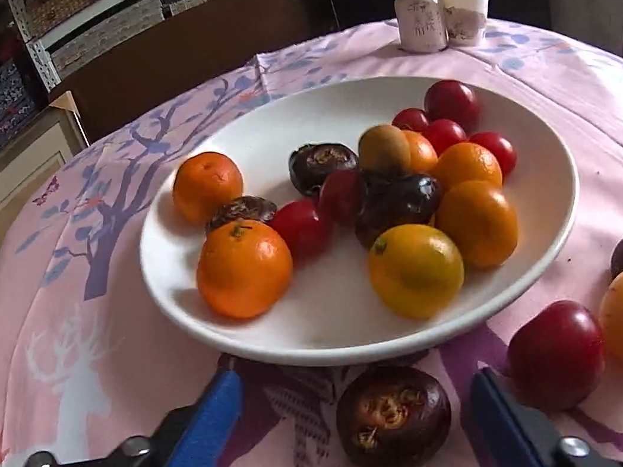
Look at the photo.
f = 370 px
(1) Edge to edge, how wide is the orange fruit located at (245,267)?
Solution: 4.2 centimetres
(2) Depth estimate for the orange fruit located at (245,267), please.
Solution: 14.8 centimetres
(3) The white oval plate and the dark brown fruit located at (394,415): which of them is farther from the lens?
Solution: the white oval plate
(4) Can you tell how far the red fruit located at (555,353) is from the camera?
Solution: 10.7 centimetres
